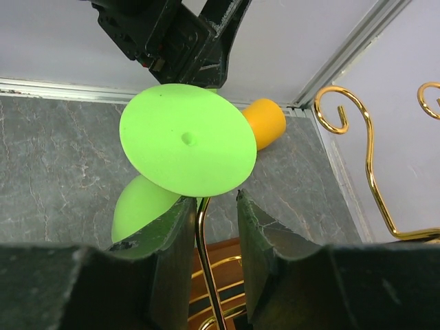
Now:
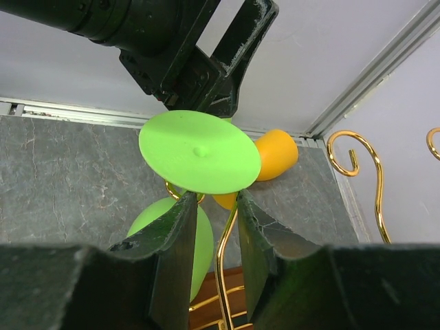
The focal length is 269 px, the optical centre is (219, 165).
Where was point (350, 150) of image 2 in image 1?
[339, 107]
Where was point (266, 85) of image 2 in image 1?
[250, 52]
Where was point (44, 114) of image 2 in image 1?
[13, 92]
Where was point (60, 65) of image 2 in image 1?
[24, 36]
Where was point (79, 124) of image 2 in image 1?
[52, 100]
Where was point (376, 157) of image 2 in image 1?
[365, 112]
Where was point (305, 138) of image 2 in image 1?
[293, 108]
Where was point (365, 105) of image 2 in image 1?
[353, 70]
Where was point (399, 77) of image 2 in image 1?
[387, 38]
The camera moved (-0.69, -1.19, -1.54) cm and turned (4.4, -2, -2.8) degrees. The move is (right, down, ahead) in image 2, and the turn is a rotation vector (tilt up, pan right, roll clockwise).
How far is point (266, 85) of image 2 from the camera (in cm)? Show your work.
In image 1: (250, 52)
Lens distortion: small
Corrected for the turn = (250, 52) rotated by (-4.4, 2, 2.8) degrees = (263, 77)
Parallax in y = 77 − 85 = -8 px, too small to triangulate
Estimated depth ≈ 55.5 cm
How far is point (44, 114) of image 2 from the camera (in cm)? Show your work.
In image 1: (13, 92)
Lens distortion: small
Corrected for the turn = (13, 92) rotated by (-4.4, 2, 2.8) degrees = (34, 106)
Parallax in x = 34 − 44 = -10 px
Pixels from centre = 34 − 219 = -185 px
Depth = (focal length × move right − pixels from centre × move ahead) ÷ parallax = (269 × (-0.69) − (-185) × (-1.54)) ÷ (-10) = (-185.61 − 284.9) ÷ (-10) = -470.51 ÷ (-10) = 47.1 cm
